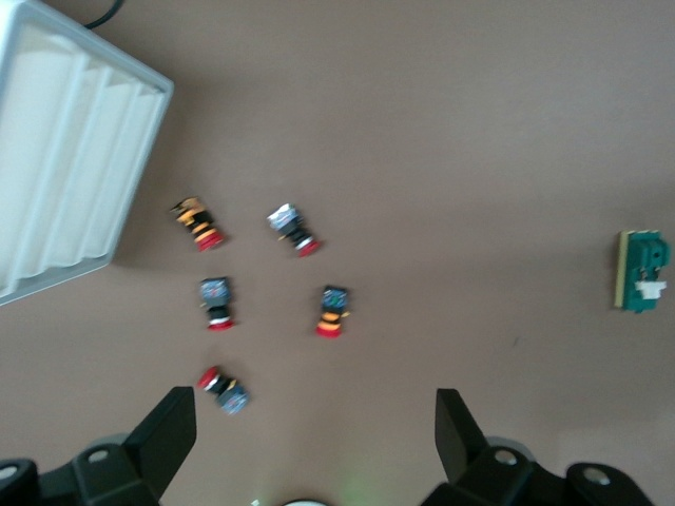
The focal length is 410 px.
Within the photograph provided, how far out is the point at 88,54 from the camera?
38.2cm

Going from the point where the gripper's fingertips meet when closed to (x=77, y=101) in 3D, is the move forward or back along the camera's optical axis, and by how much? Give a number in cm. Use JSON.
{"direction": "forward", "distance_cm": 22.8}

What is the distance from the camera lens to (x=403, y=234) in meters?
0.622

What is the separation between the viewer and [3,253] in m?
0.385

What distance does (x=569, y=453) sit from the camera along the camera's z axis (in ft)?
2.296

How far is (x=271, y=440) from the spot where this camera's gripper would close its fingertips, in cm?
58.4

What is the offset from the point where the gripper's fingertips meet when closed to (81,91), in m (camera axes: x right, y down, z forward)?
(-0.239, -0.223, 0.226)

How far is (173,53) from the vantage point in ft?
1.858

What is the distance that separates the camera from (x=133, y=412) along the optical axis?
2.197 ft

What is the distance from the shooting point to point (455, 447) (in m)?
0.126

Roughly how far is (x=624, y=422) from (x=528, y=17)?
667mm

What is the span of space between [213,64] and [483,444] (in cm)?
60.0

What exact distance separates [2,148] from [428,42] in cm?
51.2

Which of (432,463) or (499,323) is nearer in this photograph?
(499,323)

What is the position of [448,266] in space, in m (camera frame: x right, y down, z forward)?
(0.167, 0.013, 0.632)

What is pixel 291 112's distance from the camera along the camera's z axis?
1.918 feet

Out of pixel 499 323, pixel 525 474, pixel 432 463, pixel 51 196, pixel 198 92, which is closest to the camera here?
pixel 525 474

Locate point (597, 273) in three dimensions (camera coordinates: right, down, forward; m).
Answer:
(0.405, 0.025, 0.640)

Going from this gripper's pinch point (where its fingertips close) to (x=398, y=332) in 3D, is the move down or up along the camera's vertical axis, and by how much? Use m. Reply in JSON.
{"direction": "down", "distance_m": 0.057}

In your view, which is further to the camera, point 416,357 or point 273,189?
point 416,357

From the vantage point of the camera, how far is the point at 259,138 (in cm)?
59.1

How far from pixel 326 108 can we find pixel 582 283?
1.576ft

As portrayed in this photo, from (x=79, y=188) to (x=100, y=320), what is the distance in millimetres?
252

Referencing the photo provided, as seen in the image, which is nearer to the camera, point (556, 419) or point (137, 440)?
point (137, 440)

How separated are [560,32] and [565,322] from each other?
1.422ft

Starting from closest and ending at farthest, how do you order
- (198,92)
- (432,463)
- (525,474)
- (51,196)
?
(525,474) < (51,196) < (198,92) < (432,463)

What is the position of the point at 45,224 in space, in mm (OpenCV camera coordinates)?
(-315, -36, 433)
